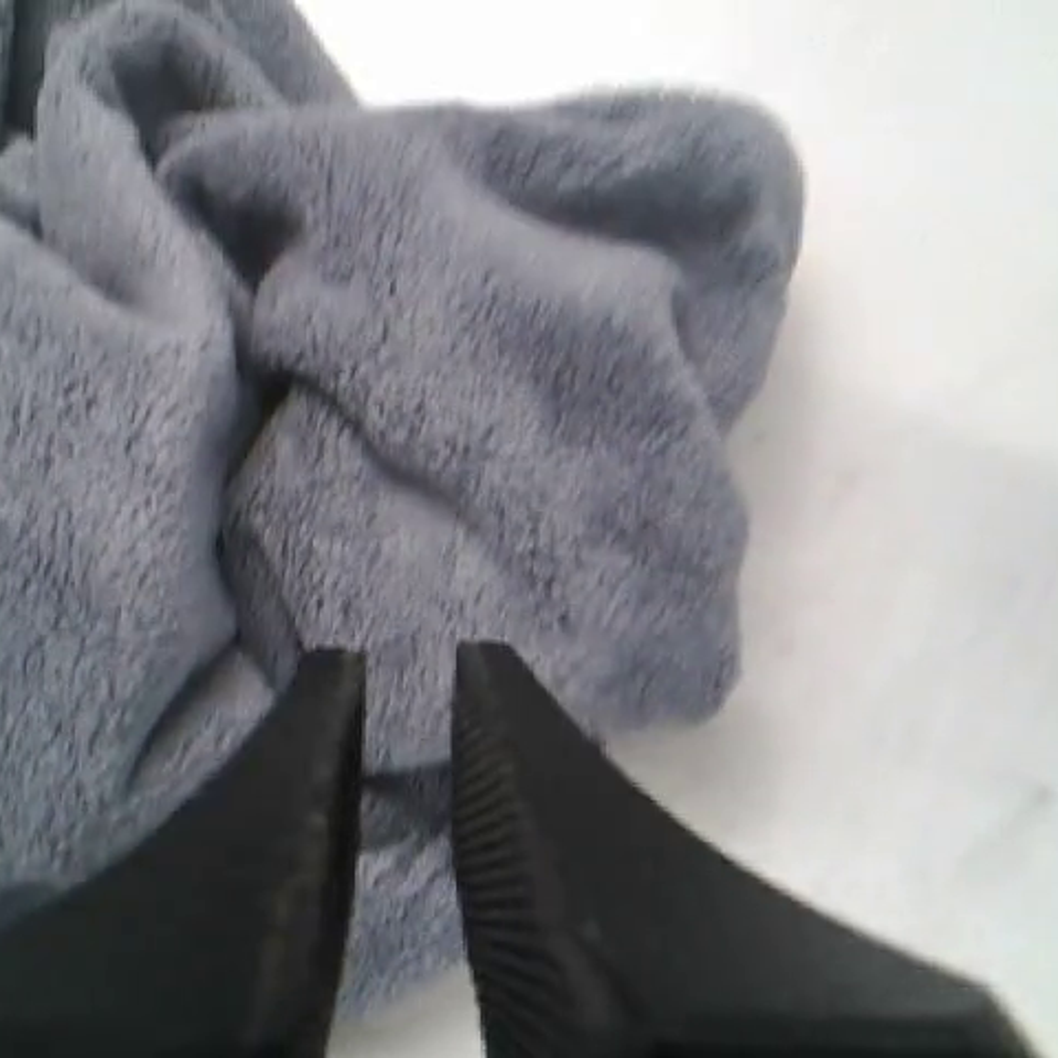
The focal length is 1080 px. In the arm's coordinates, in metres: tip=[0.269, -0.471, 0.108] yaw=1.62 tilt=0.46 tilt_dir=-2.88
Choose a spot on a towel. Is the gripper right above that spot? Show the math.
Towel: at (142, 369)
Going straight down, the gripper lands at: (452, 695)
Offset right in the image ≈ -0.054 m
Offset up in the image ≈ 0.058 m
Image right, in the arm's axes = (cos(yaw), sin(yaw)) = (cos(1.62), sin(1.62)) = (-0.049, 0.999)
Image up, in the arm's axes = (-sin(yaw), cos(yaw)) = (-0.999, -0.049)
Move = offset right × image right + offset up × image up = -0.054 × (-0.049, 0.999) + 0.058 × (-0.999, -0.049) = (-0.055, -0.057) m
Target = tip + move = (0.269, -0.471) + (-0.055, -0.057) = (0.214, -0.528) m
Distance to move = √((-0.055)² + (-0.057)²) = 0.079 m
Lined up (within 0.02 m)? 0.079 ≥ 0.02, so no
